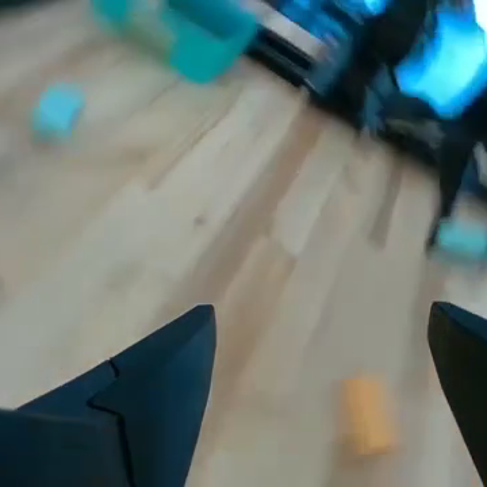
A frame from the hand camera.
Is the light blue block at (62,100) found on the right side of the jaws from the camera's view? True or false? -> false
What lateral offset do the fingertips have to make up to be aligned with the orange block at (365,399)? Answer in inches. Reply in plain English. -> The side offset from the fingertips to the orange block at (365,399) works out to 2.3 inches to the right.
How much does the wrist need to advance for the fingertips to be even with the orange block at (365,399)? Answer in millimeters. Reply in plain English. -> The remaining forward travel before the fingers are even with the orange block at (365,399) is 204 millimeters.
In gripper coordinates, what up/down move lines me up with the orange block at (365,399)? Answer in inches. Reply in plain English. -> The up/down offset of the orange block at (365,399) from the tool axis, in gripper coordinates, is 7.4 inches down.
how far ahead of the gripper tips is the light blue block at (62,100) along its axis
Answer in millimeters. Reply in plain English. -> The fingertips would draw level with the light blue block at (62,100) after a forward move of 341 millimeters.
